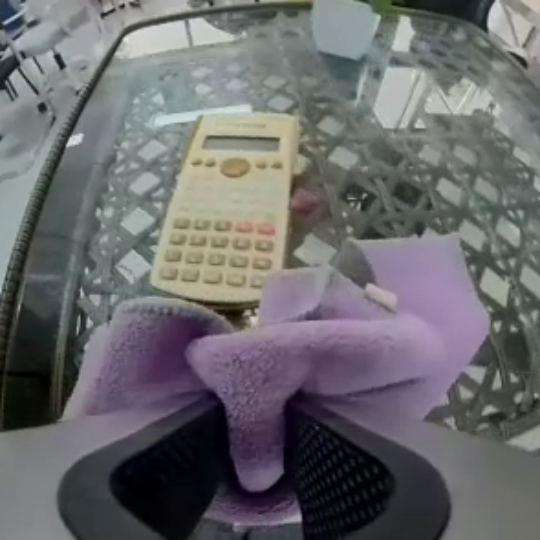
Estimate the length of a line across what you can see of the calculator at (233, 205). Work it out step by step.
True size: about 7.4 cm
Edge pixels: (175, 190), (290, 220)
Apparent size = sqrt((290 - 175)^2 + (220 - 190)^2) = 119 px
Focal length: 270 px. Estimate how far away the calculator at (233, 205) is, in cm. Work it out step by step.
Depth = focal length * true size / apparent size = 270 * 7.4 / 119 = 16.8 cm
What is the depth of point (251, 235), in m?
0.153
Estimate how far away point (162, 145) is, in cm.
23.1
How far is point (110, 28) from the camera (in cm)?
194.5
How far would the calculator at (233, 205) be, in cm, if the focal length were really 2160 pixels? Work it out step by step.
Depth = focal length * true size / apparent size = 2160 * 7.4 / 119 = 134.3 cm
